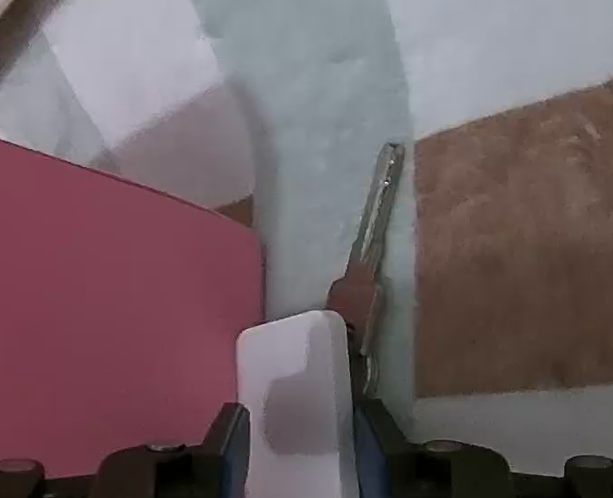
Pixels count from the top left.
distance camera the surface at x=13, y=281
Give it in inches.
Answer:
It's about 5.8 in away.
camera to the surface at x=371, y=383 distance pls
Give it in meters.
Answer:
The surface at x=371, y=383 sits about 0.170 m away.
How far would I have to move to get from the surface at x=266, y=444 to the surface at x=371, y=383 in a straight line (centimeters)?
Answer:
It's about 3.3 cm.
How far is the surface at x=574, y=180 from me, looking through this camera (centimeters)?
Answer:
Roughly 14.8 cm from the viewpoint.
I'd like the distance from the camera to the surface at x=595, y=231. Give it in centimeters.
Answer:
I'd say 14.3 cm.
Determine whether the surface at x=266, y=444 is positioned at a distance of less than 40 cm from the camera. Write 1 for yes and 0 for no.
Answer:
1
